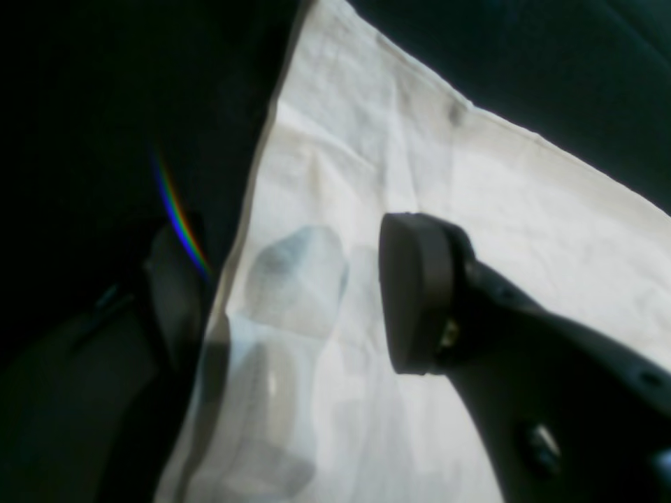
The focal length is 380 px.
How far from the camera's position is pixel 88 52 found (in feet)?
0.322

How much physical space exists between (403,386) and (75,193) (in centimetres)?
12.3

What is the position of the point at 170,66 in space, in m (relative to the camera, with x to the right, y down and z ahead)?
(-0.048, -0.055, 0.108)

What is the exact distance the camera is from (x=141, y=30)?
0.104 meters

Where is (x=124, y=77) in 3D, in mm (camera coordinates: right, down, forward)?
(-59, -49, 102)

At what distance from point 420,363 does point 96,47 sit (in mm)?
119

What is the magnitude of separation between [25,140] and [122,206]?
0.093 ft

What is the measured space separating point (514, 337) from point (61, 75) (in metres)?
0.125

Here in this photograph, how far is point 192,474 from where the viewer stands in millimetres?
107

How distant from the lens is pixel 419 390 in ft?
0.470

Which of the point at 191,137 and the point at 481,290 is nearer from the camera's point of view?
the point at 481,290

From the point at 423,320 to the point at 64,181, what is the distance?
9.8cm

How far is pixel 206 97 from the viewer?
112mm

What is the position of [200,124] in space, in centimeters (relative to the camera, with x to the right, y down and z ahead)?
(-4.1, -3.8, 11.1)

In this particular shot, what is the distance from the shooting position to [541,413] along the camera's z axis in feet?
0.217

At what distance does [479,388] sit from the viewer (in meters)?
0.081

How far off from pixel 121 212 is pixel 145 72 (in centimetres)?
4.1

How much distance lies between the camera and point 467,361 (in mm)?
84

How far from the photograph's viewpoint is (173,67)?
0.355 ft

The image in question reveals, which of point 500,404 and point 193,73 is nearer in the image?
point 500,404
